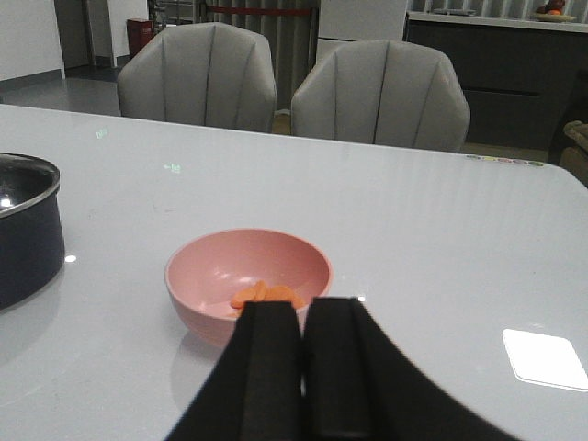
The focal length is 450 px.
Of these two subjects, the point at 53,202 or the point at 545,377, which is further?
the point at 53,202

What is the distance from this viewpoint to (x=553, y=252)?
1.784 ft

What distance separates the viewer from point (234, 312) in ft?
1.317

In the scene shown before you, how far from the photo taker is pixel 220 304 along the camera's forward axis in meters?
0.409

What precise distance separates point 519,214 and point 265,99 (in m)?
0.815

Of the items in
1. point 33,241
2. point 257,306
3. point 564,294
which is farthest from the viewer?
point 564,294

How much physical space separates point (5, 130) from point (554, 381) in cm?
96.5

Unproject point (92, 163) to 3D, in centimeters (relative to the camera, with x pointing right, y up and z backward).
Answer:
(-33.3, 7.6, -73.4)

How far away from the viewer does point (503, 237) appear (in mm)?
572

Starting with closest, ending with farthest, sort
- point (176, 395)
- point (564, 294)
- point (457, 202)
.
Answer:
point (176, 395)
point (564, 294)
point (457, 202)

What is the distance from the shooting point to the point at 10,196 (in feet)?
1.632

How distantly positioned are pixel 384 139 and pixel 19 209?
1088 mm

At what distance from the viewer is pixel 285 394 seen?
3.21 inches

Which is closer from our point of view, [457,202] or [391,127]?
[457,202]

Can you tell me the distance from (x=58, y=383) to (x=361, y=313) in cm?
30.8

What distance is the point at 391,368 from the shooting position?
8.5 cm

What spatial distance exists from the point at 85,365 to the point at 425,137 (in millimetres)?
1106

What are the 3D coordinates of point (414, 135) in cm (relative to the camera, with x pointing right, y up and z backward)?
(33.5, 21.6, -129.2)

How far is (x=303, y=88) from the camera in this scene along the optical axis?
124.8 centimetres

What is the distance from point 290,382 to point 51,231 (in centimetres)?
41.1

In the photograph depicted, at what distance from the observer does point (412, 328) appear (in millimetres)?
403

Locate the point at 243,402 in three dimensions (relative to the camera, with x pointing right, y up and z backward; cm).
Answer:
(-0.9, -3.3, -7.8)

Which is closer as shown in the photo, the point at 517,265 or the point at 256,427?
the point at 256,427
